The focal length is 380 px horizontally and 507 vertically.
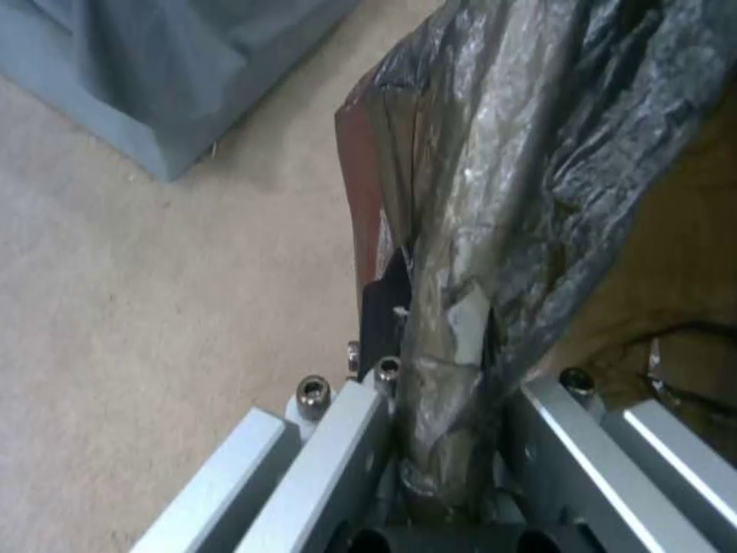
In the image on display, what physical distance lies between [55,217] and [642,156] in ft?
2.161

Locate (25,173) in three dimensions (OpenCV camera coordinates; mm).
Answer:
(-500, -115, 547)

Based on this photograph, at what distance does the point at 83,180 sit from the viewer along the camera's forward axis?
0.552 metres

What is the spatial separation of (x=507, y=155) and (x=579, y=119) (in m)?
0.017

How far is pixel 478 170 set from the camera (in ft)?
0.273

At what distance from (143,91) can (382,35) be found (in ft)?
1.785

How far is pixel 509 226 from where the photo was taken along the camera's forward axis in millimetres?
81

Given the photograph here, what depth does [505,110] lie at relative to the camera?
8.2cm

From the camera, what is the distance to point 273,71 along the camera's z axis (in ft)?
2.189

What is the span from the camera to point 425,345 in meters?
0.089

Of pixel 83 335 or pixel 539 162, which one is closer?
pixel 539 162

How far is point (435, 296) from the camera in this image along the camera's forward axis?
87 millimetres

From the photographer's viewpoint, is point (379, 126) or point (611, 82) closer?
point (611, 82)

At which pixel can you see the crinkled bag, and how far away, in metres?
(498, 200), 0.080 metres

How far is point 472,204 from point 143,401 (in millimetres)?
446

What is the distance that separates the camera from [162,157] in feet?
1.738

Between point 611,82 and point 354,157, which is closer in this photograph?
point 611,82

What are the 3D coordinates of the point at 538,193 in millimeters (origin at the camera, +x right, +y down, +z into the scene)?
(37, -14, 82)
